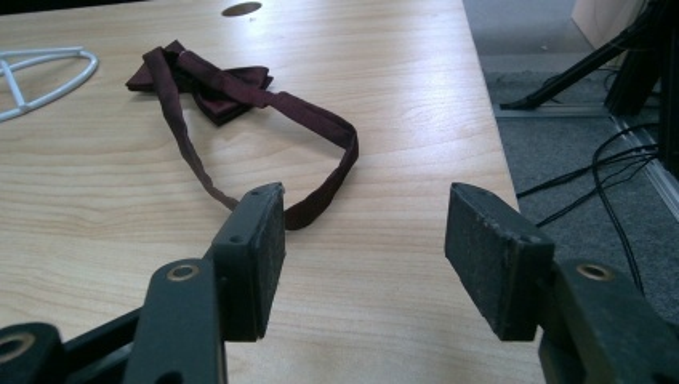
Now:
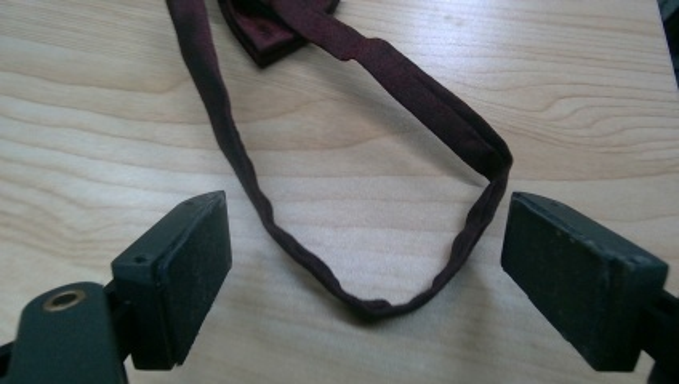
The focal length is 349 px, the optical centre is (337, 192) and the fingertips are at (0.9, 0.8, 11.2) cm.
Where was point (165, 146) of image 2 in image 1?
[155, 173]
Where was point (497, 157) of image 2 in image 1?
[349, 134]
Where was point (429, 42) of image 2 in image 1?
[326, 96]
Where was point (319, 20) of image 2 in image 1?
[250, 92]
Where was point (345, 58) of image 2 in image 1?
[264, 106]
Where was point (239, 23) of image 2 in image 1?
[204, 103]
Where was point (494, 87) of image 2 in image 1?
[366, 110]
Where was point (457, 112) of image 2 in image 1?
[329, 120]
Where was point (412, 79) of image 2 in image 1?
[300, 106]
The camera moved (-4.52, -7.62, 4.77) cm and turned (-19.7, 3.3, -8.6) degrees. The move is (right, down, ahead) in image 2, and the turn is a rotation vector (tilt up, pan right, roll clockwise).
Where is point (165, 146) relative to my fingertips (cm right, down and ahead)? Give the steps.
Match in image 1: (155, 173)
Lens distortion: small
Corrected for the turn = (155, 173) rotated by (19.7, -3.3, 8.6) degrees = (124, 9)
Shift in y = 9 - 146 = -137 px
Pixels from centre = 9 - 192 = -183 px
Depth = (focal length * move down - pixels from centre * move ahead) / shift = (349 * (-7.62) - (-183) * 4.77) / (-137) = (-2659.38 - (-872.91)) / (-137) = -1786.47 / (-137) = 13.0 cm
Right of the camera = (x - centre x) * depth / focal length = (165 - 337) * 13.0 / 349 = -6.4 cm
Down from the camera = (y - centre y) * depth / focal length = (146 - 192) * 13.0 / 349 = -1.7 cm
Offset = (right, down, depth) - fingertips = (-6.4, -1.7, 13.0) - (0.9, 0.8, 11.2) = (-7.3, -2.5, 1.8) cm
If I closed now, would that point be between the fingertips? no
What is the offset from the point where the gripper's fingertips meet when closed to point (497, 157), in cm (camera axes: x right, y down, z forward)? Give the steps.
Match in image 1: (349, 134)
Lens distortion: small
Corrected for the turn = (349, 134) rotated by (19.7, -3.3, 8.6) degrees = (348, -1)
Shift in y = -1 - 157 = -158 px
Pixels from centre = -1 - 192 = -193 px
Depth = (focal length * move down - pixels from centre * move ahead) / shift = (349 * (-7.62) - (-193) * 4.77) / (-158) = (-2659.38 - (-920.61)) / (-158) = -1738.77 / (-158) = 11.0 cm
Right of the camera = (x - centre x) * depth / focal length = (497 - 337) * 11.0 / 349 = 5.0 cm
Down from the camera = (y - centre y) * depth / focal length = (157 - 192) * 11.0 / 349 = -1.1 cm
Offset = (right, down, depth) - fingertips = (5.0, -1.1, 11.0) - (0.9, 0.8, 11.2) = (4.1, -1.9, -0.2) cm
If I closed now, would that point be between the fingertips? no
